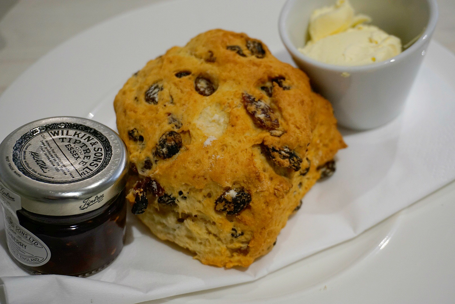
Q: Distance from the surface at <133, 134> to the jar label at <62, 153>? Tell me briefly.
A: About 0.030 m apart.
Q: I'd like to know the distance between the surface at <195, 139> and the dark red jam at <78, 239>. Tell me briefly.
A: ~0.053 m
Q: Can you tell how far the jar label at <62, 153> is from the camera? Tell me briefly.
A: Estimated at 0.211 m.
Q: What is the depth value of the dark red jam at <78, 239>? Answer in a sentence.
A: It's about 0.210 m away.
